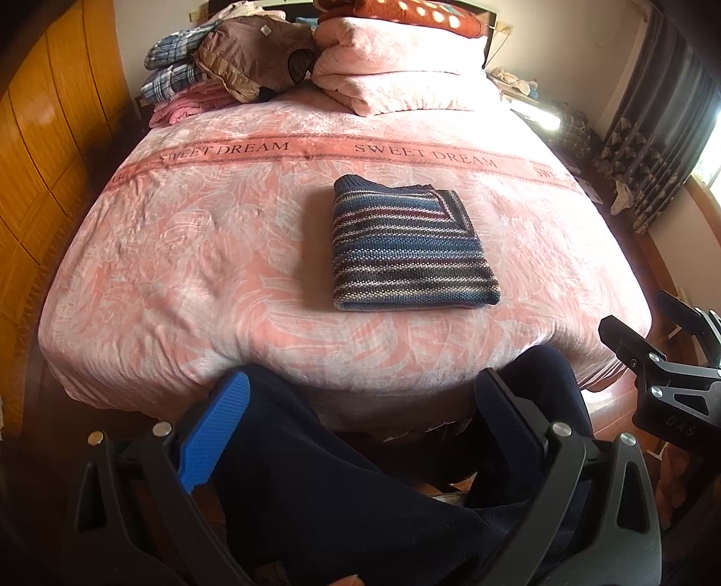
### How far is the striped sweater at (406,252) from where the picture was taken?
Its depth is about 408 millimetres.

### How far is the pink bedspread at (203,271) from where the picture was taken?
Its depth is about 426 millimetres.

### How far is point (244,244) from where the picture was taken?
Its depth is about 456 millimetres.

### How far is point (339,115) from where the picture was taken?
Its depth is about 740 millimetres.

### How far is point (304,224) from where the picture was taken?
Its depth is about 494 millimetres.

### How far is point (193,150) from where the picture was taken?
Its depth is about 605 millimetres.

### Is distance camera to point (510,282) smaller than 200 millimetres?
no

